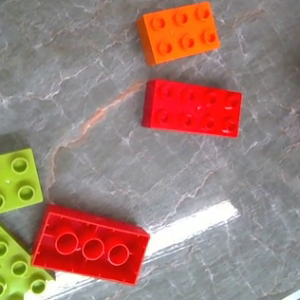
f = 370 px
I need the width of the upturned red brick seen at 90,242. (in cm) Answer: Approx. 3.3 centimetres.
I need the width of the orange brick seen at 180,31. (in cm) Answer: Approx. 3.2 centimetres.
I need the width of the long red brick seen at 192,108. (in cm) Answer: Approx. 3.2 centimetres.
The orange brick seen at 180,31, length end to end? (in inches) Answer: Approx. 2.0 inches.
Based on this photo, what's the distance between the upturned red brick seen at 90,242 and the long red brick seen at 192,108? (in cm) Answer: Approx. 10.4 centimetres.
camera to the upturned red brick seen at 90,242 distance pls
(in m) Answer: Approx. 0.222 metres.
